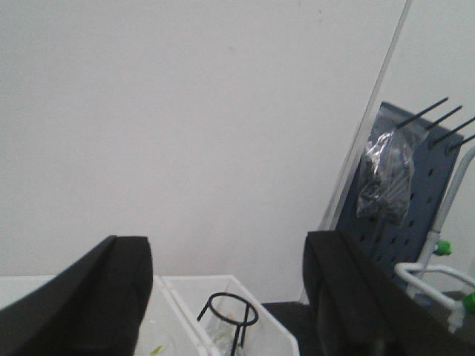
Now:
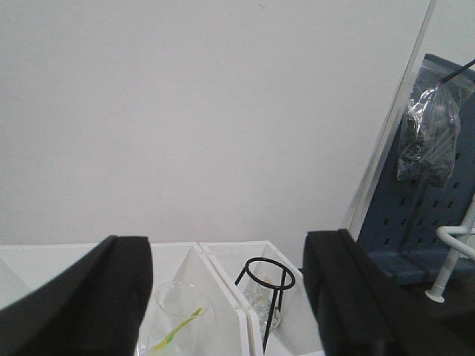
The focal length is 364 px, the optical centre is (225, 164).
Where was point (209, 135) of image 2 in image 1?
[178, 167]
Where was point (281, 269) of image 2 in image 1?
[244, 305]
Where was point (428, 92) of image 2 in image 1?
[384, 136]
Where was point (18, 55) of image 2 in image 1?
out of view
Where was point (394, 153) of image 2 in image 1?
[354, 192]
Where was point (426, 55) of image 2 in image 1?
[382, 102]
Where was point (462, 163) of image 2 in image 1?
[416, 203]
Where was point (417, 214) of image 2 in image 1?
[376, 251]
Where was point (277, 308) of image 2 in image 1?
[240, 344]
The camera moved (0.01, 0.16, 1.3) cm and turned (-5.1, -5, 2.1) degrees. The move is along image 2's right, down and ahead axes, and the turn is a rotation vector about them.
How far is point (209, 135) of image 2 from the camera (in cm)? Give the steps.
In image 1: (178, 167)
Lens distortion: small
With the camera's turn undone = (178, 167) rotated by (5.1, 5, -2.1) degrees = (209, 136)
Parallax in y = 136 - 135 = 1 px, too small to triangulate
Estimated depth ~ 64.5 cm
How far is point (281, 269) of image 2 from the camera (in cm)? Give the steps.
In image 1: (244, 305)
Lens distortion: small
With the camera's turn undone = (244, 305) rotated by (5.1, 5, -2.1) degrees = (280, 269)
Parallax in x = 280 - 281 = -1 px, too small to triangulate
Estimated depth ~ 60.2 cm
